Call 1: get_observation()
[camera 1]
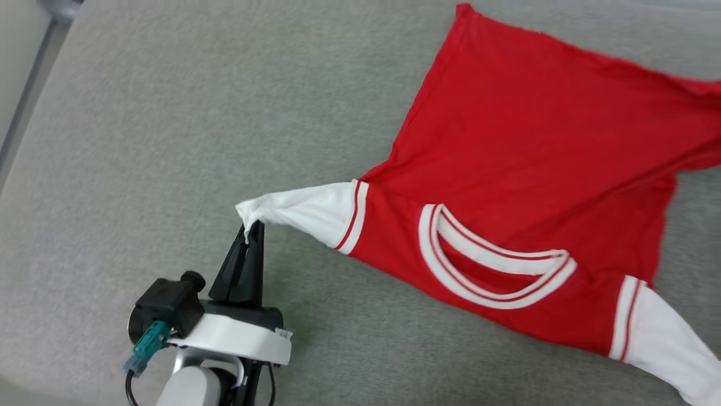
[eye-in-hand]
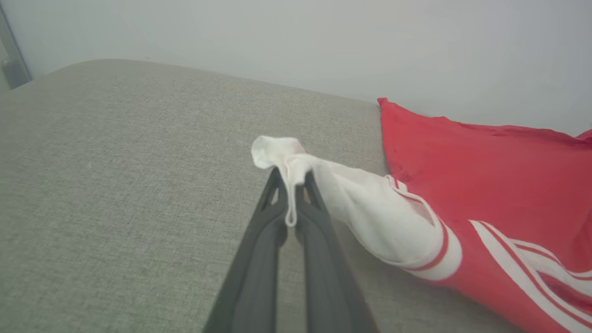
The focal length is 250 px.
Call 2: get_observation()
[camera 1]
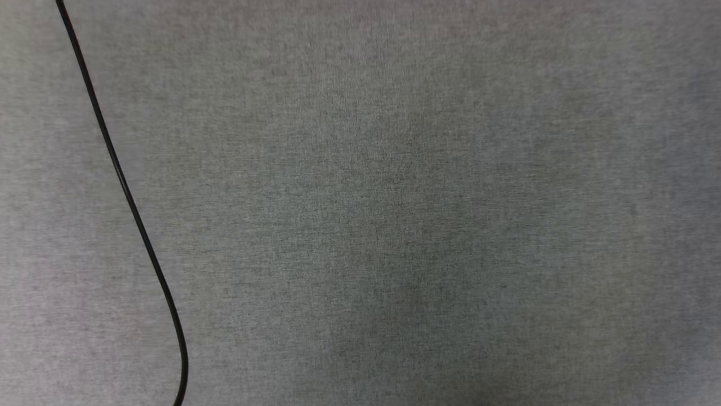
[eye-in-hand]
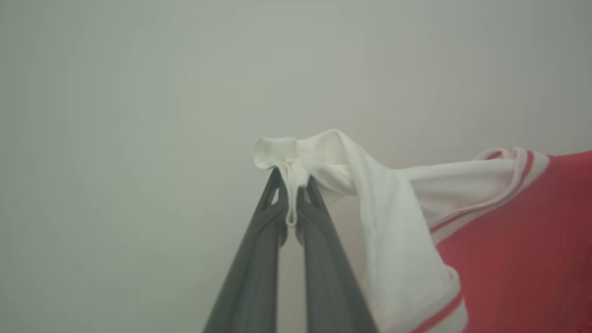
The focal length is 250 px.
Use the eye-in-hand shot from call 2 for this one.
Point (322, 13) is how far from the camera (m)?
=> 0.291 meters.
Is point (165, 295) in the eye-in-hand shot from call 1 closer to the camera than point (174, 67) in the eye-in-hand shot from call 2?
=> Yes.
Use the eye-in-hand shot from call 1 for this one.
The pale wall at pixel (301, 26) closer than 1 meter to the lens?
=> Yes.
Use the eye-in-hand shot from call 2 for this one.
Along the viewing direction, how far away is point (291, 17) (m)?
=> 0.288 meters.
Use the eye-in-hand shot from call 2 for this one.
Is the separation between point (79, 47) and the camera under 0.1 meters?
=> No.
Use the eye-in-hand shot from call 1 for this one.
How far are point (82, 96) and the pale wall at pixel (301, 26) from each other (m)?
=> 0.391 meters.
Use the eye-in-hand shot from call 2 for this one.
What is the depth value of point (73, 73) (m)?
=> 0.258 meters.
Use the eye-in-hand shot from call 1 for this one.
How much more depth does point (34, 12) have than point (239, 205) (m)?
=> 0.312 meters.
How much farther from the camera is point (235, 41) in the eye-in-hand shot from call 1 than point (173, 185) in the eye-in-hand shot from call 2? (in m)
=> 0.207 meters.
